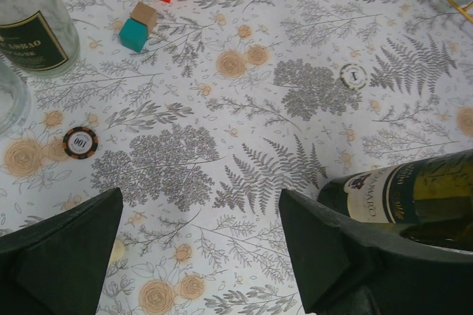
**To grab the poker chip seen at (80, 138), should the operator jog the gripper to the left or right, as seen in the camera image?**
Left

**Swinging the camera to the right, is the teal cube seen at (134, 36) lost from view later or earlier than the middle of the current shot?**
Earlier

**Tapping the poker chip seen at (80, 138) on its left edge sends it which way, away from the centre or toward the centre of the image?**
Toward the centre

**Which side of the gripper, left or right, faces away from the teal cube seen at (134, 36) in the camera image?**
Right

